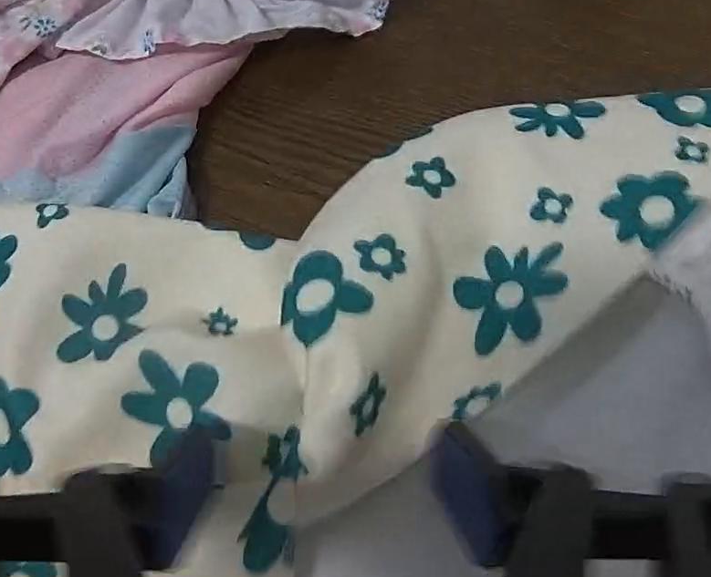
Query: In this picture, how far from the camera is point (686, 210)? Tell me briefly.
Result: Close to 169 mm.
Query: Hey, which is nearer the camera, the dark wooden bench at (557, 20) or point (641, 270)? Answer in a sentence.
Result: Point (641, 270) is nearer.
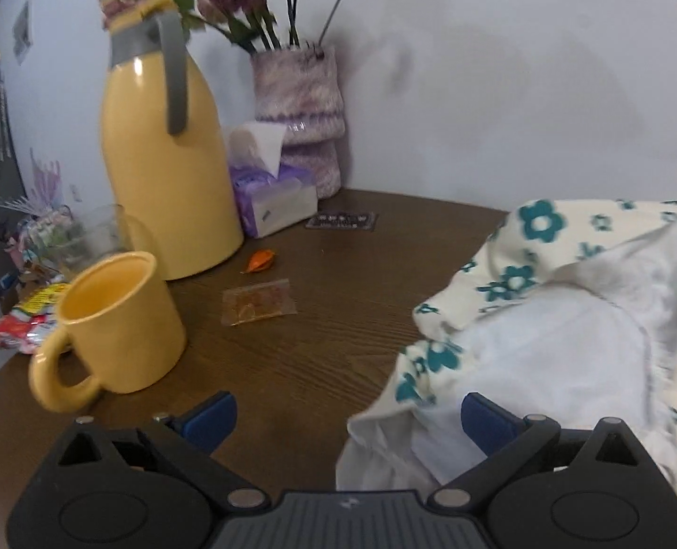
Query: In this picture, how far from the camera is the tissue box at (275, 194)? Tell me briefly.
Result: Close to 423 mm.
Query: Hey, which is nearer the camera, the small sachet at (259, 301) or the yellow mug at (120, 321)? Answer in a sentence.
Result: The yellow mug is nearer.
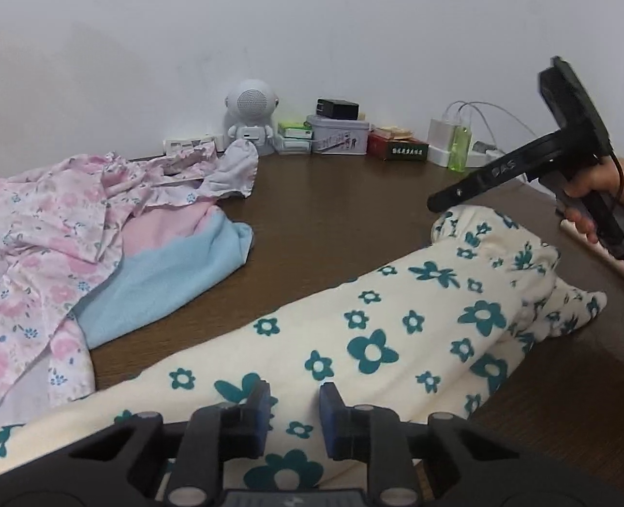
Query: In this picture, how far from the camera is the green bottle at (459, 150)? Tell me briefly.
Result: Close to 630 mm.
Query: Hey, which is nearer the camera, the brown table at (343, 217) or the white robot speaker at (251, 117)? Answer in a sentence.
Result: The brown table is nearer.
